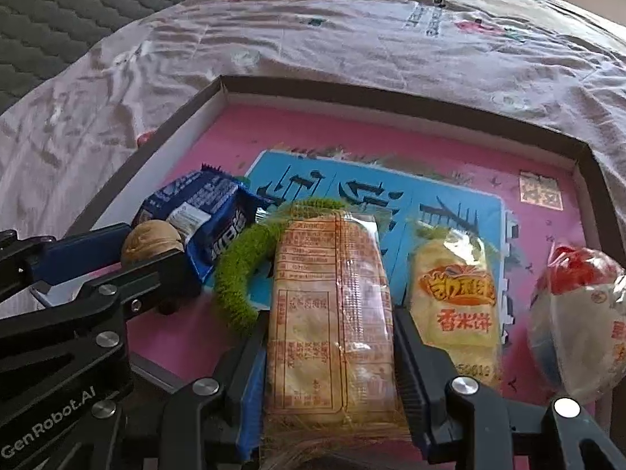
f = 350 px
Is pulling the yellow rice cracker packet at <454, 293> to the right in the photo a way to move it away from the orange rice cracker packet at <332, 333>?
Yes
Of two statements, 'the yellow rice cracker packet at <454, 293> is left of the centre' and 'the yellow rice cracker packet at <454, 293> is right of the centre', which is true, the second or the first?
The second
